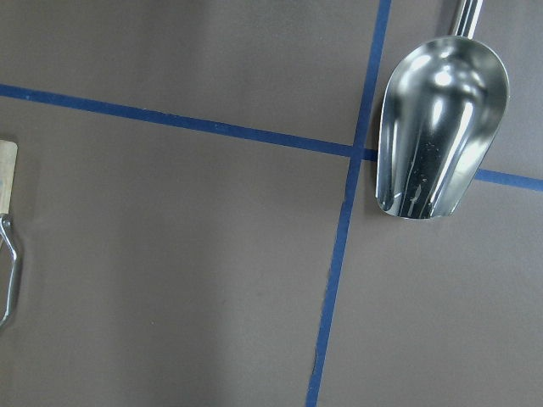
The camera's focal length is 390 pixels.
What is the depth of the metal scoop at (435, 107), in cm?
31.5
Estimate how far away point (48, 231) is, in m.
0.341
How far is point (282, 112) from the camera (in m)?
0.344
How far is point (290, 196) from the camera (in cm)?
34.8
